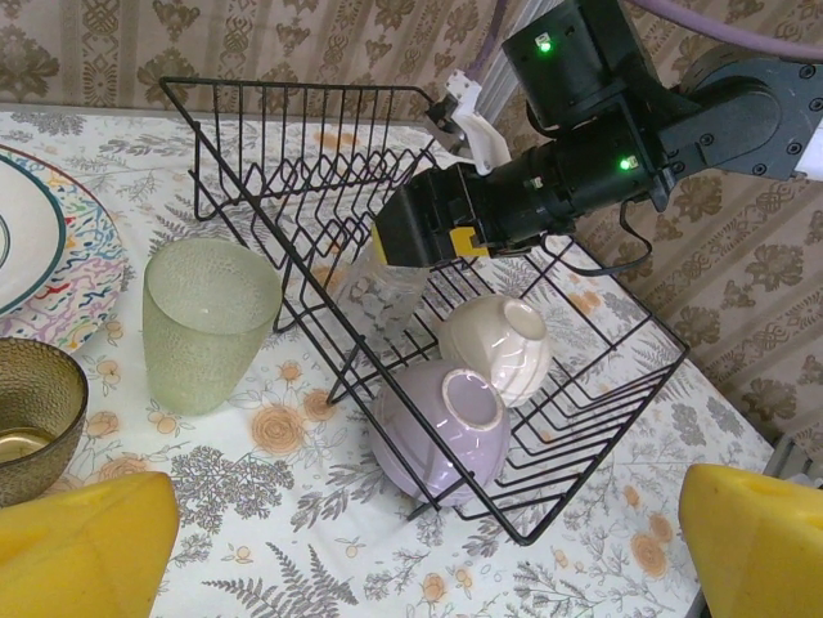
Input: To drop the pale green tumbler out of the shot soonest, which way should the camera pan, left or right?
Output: right
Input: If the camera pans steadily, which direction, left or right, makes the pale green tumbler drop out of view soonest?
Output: right
